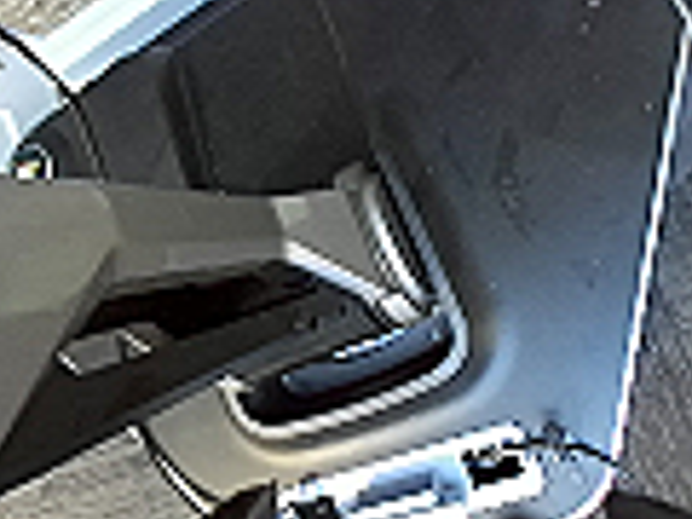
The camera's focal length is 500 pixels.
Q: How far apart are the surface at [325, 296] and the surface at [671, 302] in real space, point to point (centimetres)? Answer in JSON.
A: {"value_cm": 52.3}
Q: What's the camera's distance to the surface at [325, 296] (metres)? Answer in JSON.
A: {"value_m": 0.288}
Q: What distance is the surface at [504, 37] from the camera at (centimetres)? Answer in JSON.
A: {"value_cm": 39.4}
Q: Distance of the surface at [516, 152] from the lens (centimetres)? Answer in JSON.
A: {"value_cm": 38.6}
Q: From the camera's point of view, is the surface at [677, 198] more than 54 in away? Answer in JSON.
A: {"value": false}
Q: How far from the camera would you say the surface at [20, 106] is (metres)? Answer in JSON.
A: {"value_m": 0.709}
